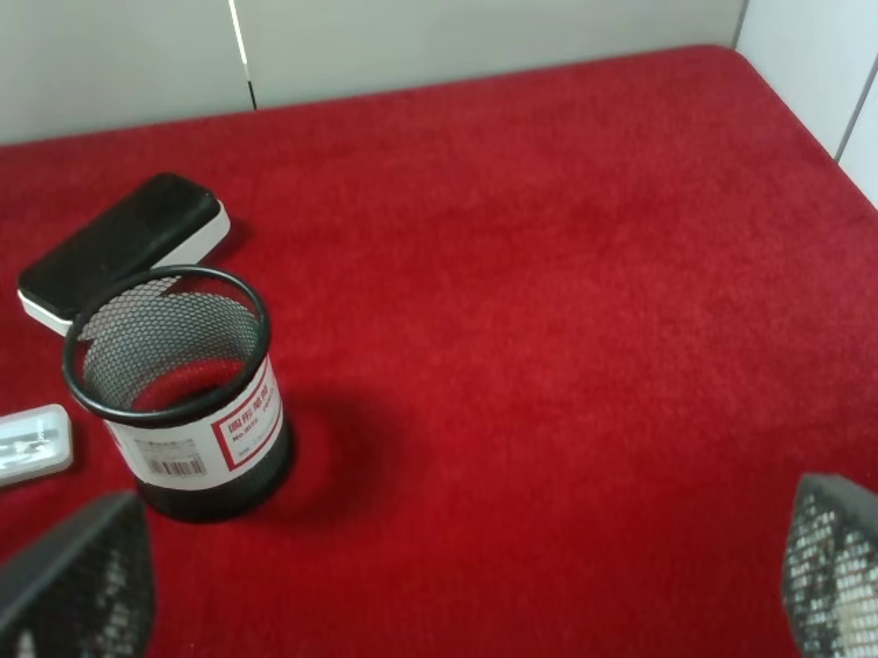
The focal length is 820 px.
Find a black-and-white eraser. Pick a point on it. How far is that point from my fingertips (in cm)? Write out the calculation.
Where the fingertips would meet: at (468, 546), depth ≈ 12.0 cm
Black-and-white eraser: at (125, 247), depth ≈ 49.8 cm
Ahead = object depth − fingertip depth = 49.8 − 12.0 = 37.8 cm
Right of the fingertips ≈ -19.0 cm
Down from the fingertips ≈ -8.2 cm
Total distance = √(ahead² + right² + down²) = √(37.8² + (-19.0)² + (-8.2)²) = 43.1 cm
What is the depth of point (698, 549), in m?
0.389
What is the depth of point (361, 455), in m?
0.430
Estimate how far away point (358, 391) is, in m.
0.459
